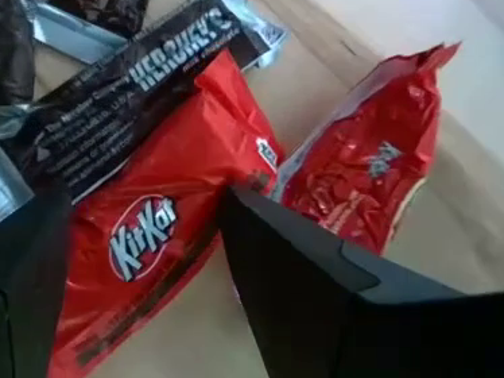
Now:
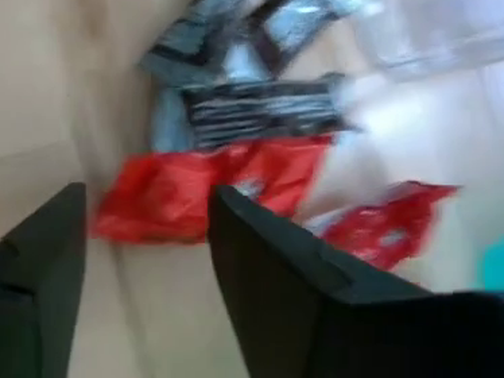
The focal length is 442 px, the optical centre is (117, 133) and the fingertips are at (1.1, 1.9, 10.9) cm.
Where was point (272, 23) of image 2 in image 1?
out of view
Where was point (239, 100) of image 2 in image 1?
[91, 96]
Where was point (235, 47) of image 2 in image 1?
[41, 24]
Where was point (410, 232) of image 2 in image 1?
[404, 140]
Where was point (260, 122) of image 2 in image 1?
[131, 111]
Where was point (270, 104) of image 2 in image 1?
[134, 77]
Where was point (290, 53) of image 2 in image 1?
out of view
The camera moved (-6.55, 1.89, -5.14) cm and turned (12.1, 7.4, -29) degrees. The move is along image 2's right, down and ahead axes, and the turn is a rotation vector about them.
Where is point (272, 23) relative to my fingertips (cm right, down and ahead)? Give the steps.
In image 1: out of view, so can't triangulate
Estimated depth ≈ 17.5 cm
Right of the camera = (x − centre x) × depth ÷ focal length = (272 − 117) × 17.5 ÷ 442 = 6.1 cm
Down from the camera = (y − centre y) × depth ÷ focal length = (23 − 133) × 17.5 ÷ 442 = -4.4 cm
Offset = (right, down, depth) − fingertips = (6.1, -4.4, 17.5) − (1.1, 1.9, 10.9) = (5.0, -6.3, 6.6) cm
If I closed now, would that point be between the fingertips? no
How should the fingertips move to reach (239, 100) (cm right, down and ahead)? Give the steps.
In image 1: (91, 96)
Lens distortion: small
Corrected for the turn = (91, 96) rotated by (-12.1, -7.4, 29) degrees = (33, 163)
Shift in x = 33 − 239 = -206 px
Pixels from centre = 33 − 117 = -84 px
Depth = (focal length × move right − pixels from centre × move ahead) ÷ shift = (442 × (-6.55) − (-84) × (-5.14)) ÷ (-206) = (-2895.1 − 431.76) ÷ (-206) = -3326.86 ÷ (-206) = 16.1 cm
Right of the camera = (x − centre x) × depth ÷ focal length = (239 − 117) × 16.1 ÷ 442 = 4.4 cm
Down from the camera = (y − centre y) × depth ÷ focal length = (100 − 133) × 16.1 ÷ 442 = -1.2 cm
Offset = (right, down, depth) − fingertips = (4.4, -1.2, 16.1) − (1.1, 1.9, 10.9) = (3.3, -3.1, 5.2) cm
If I closed now, would that point be between the fingertips? no
